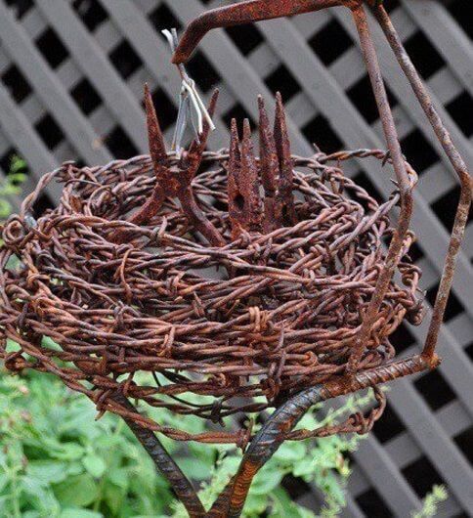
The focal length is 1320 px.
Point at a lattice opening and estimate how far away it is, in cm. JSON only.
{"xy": [423, 55], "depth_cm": 195.0}
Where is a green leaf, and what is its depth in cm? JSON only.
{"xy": [77, 491], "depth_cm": 151.7}
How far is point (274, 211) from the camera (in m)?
1.168
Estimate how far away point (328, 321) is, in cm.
105.7
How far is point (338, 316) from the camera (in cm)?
106.5
